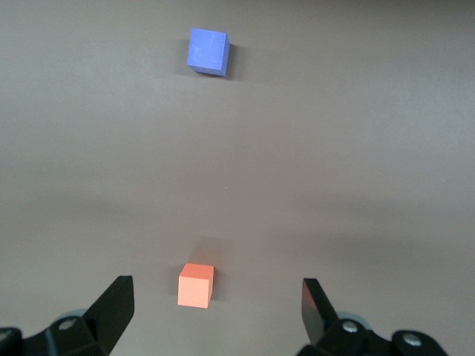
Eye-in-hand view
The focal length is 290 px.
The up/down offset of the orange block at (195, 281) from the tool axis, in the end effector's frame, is 7.4 inches down.
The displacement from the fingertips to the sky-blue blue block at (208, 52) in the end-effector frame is 1.5 inches left, 9.2 inches up and 13.6 inches forward.
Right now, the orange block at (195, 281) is 17.1 inches from the gripper tips.
